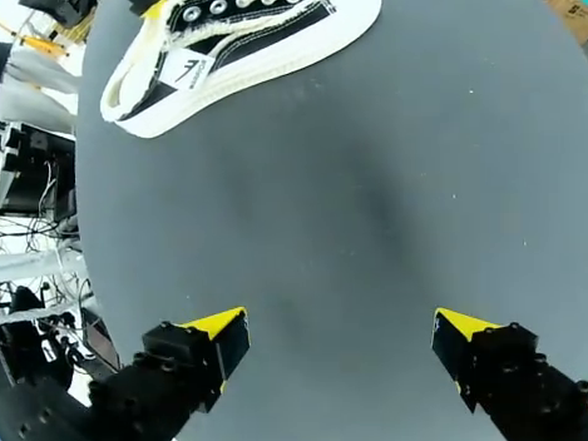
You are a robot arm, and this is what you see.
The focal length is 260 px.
In camera coordinates, the spot at (360, 227) has a depth of 184 millimeters.
The range from the camera to the spot at (154, 59) is 140 millimeters.
The spot at (375, 184) sits 183 millimeters from the camera.
In this image, the depth of the spot at (212, 396) is roughly 72 millimeters.
The spot at (380, 383) lies at roughly 180 millimeters from the camera.
